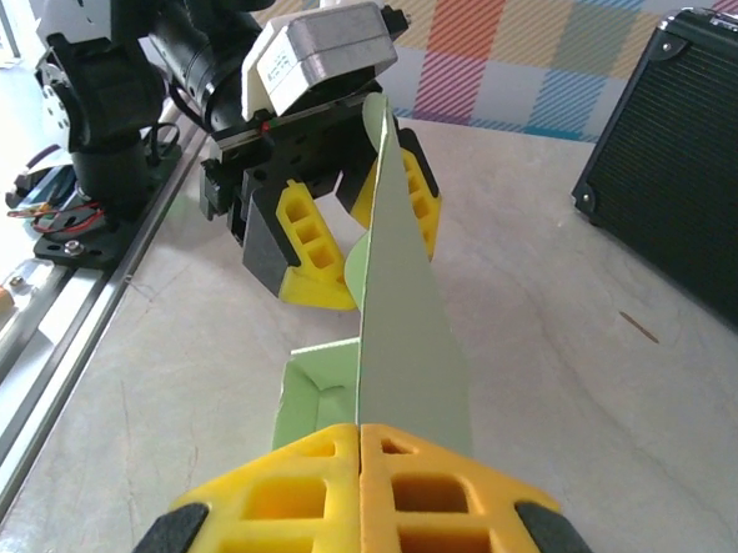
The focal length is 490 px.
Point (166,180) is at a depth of 499 mm.
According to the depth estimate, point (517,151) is 653 mm from the camera.
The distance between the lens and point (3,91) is 589 mm.
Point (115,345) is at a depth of 352 mm.
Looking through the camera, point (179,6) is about 269 mm away.
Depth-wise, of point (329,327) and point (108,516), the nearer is point (108,516).
